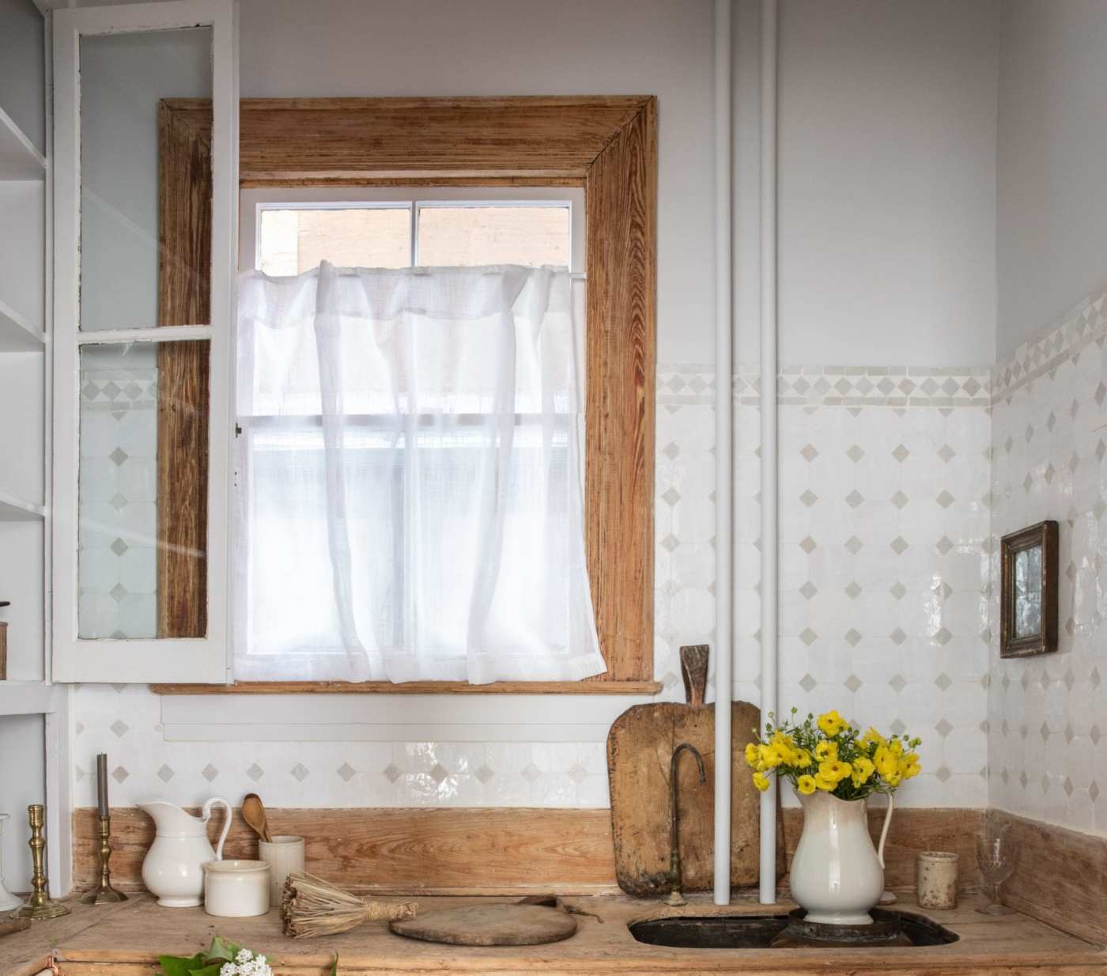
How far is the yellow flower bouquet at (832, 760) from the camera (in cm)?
263.1
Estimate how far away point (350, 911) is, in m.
2.479
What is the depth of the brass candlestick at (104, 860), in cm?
283.4
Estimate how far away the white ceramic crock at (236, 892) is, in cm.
265.2
